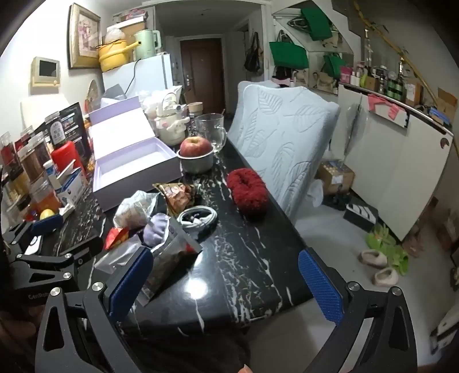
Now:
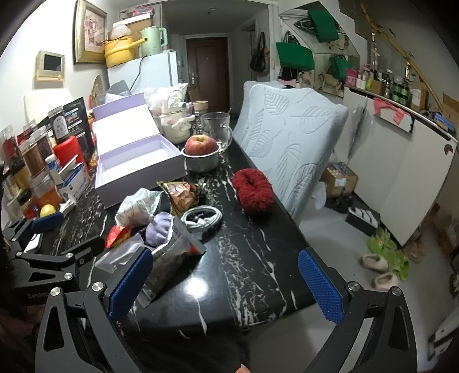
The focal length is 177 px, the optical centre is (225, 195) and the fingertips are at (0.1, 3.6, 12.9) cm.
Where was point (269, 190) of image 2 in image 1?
[263, 189]
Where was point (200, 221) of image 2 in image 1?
[196, 221]
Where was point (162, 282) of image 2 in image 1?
[159, 281]
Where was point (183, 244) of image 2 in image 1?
[179, 244]
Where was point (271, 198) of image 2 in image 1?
[265, 197]
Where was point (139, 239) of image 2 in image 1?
[137, 240]
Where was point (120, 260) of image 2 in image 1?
[119, 260]
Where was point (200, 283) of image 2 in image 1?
[197, 281]
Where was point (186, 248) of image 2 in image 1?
[182, 247]
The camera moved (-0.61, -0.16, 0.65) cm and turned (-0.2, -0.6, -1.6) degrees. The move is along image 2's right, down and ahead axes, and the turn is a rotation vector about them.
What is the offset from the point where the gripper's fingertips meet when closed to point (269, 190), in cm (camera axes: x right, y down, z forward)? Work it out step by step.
Same point in image 1: (263, 189)
Lens distortion: small
Without the rotation = (263, 189) rotated by (0.2, 0.6, 1.6) degrees = (265, 189)
Disparity in x = 265 - 269 = -4 px, too small to triangulate
Estimated depth: about 29.9 cm
Right of the camera = (x - centre x) * depth / focal length = (269 - 225) * 29.9 / 177 = 7.4 cm
Down from the camera = (y - centre y) * depth / focal length = (190 - 195) * 29.9 / 177 = -0.8 cm
From the fingertips = (right, down, depth) - fingertips = (7.4, -0.8, 29.9) - (0.1, 3.6, 12.9) = (7.3, -4.4, 17.0) cm
Is that point where the fingertips would close? no
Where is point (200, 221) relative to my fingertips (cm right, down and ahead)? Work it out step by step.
Same point in image 1: (196, 221)
Lens distortion: small
Without the rotation = (196, 221) rotated by (0.2, 0.6, 1.6) degrees = (197, 220)
Disparity in x = 197 - 200 = -3 px, too small to triangulate
Estimated depth: about 27.6 cm
Right of the camera = (x - centre x) * depth / focal length = (200 - 225) * 27.6 / 177 = -3.9 cm
Down from the camera = (y - centre y) * depth / focal length = (221 - 195) * 27.6 / 177 = 4.1 cm
From the fingertips = (right, down, depth) - fingertips = (-3.9, 4.1, 27.6) - (0.1, 3.6, 12.9) = (-4.0, 0.5, 14.7) cm
Is that point where the fingertips would close? no
